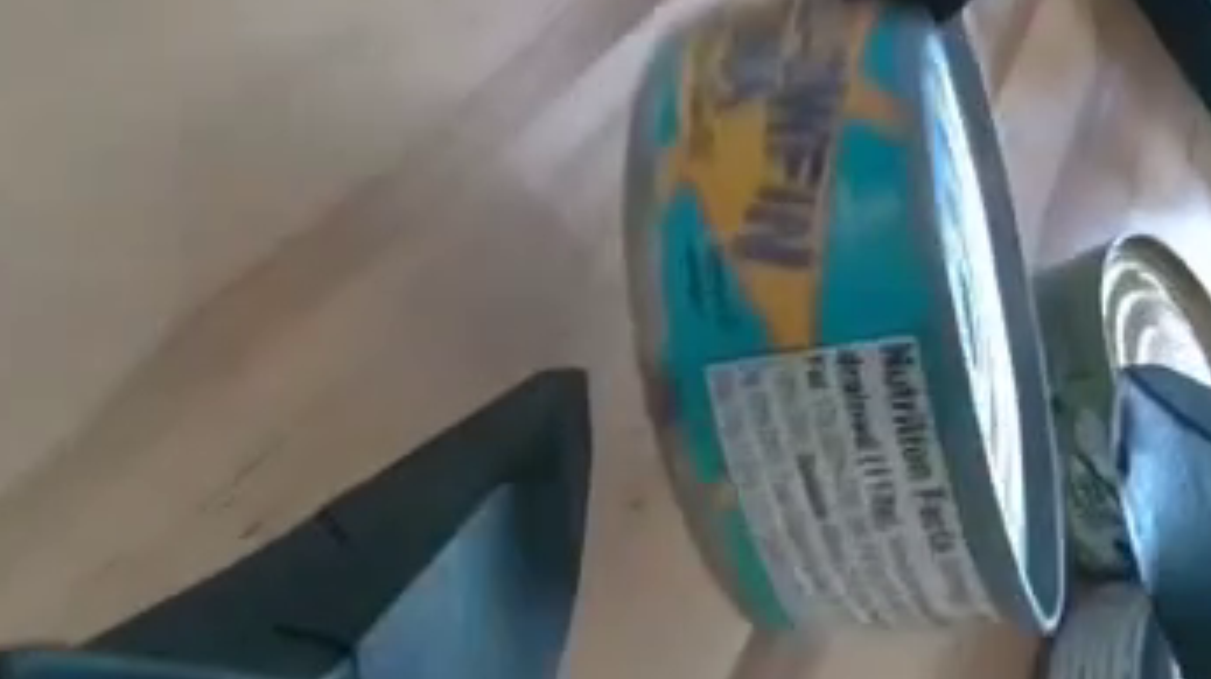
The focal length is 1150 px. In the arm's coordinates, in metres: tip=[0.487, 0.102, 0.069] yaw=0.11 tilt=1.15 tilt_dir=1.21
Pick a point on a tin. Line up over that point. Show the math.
Tin: pixel (827, 362)
Where the gripper would land: (874, 415)
Gap right in the picture ≈ -0.006 m
Gap up in the picture ≈ 0.004 m
Picture right, in the arm's axes = (cos(yaw), sin(yaw)) = (cos(0.11), sin(0.11)) = (0.994, 0.110)
Picture up, in the arm's axes = (-sin(yaw), cos(yaw)) = (-0.110, 0.994)
Move = gap right × picture right + gap up × picture up = -0.006 × (0.994, 0.110) + 0.004 × (-0.110, 0.994) = (-0.006, 0.003) m
New position = tip + move = (0.487, 0.102) + (-0.006, 0.003) = (0.481, 0.105) m
Length of the move = √((-0.006)² + 0.003²) = 0.007 m
Lined up already (within 0.02 m)? 0.007 < 0.02, so yes
